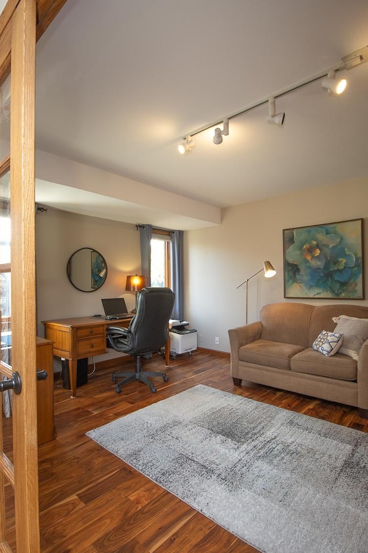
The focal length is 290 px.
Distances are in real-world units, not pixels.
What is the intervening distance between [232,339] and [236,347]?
0.36ft

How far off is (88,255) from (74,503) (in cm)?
306

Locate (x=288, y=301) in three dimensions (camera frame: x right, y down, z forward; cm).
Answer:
(148, 35, 403)

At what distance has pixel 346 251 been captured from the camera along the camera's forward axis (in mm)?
3527

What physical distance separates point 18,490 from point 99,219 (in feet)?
12.5

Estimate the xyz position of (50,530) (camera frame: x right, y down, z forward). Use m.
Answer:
(-0.68, 1.28, 1.43)

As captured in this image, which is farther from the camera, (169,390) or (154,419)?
(169,390)

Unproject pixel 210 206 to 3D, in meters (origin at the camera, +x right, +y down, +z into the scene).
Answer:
(0.44, -1.13, 4.64)

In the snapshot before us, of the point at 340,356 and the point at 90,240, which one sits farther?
the point at 90,240

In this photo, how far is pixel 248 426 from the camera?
7.99ft

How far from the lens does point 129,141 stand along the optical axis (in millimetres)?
2524

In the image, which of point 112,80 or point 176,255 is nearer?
point 112,80

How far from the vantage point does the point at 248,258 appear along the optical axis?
14.7 ft

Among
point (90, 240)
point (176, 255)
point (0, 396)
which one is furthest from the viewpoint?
point (176, 255)

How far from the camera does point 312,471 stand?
72.8 inches

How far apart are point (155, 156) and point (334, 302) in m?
2.79

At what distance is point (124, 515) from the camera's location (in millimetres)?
1519

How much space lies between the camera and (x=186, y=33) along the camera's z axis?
1453 millimetres

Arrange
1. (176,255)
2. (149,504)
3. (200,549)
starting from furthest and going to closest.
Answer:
1. (176,255)
2. (149,504)
3. (200,549)

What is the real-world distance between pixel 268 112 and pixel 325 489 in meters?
2.47

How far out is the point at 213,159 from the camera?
2875mm

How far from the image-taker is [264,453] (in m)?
2.05

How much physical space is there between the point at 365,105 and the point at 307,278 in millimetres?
2219
